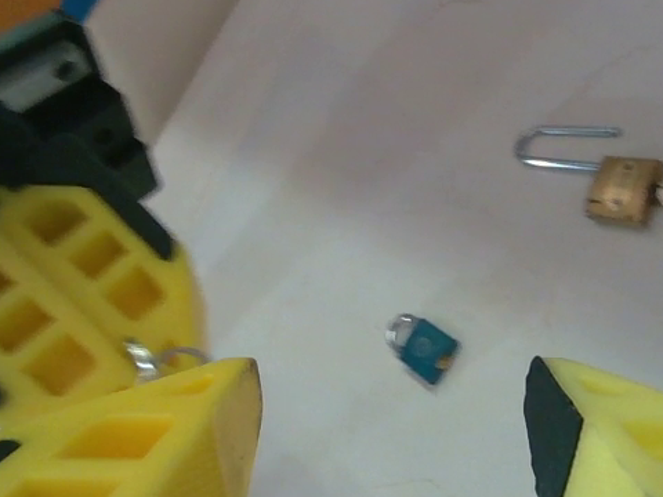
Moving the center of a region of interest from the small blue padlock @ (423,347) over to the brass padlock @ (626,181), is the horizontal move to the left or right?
Right
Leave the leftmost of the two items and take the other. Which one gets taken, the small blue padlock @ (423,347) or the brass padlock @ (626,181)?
The brass padlock
